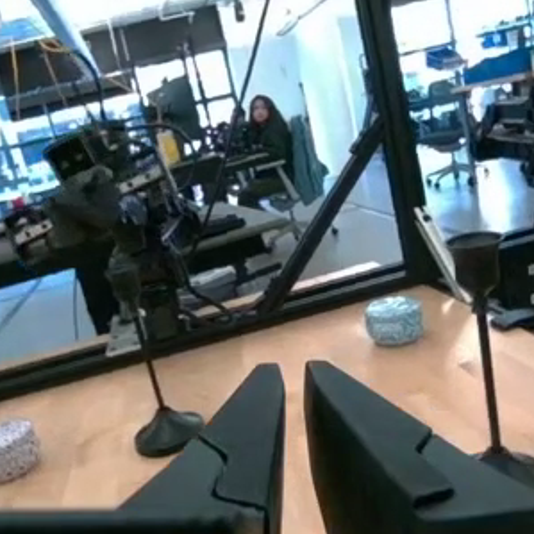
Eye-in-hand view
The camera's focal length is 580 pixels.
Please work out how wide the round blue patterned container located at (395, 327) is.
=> Roughly 5.8 cm
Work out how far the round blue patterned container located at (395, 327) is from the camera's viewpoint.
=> Roughly 61.6 cm
